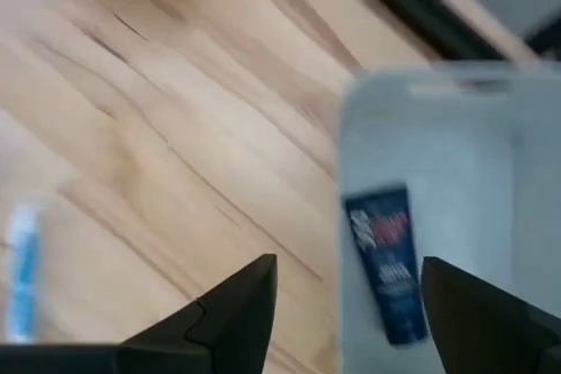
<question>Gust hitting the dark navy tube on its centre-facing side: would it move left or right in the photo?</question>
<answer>Right.</answer>
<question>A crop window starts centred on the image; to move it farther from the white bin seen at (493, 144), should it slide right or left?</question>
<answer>Left.</answer>
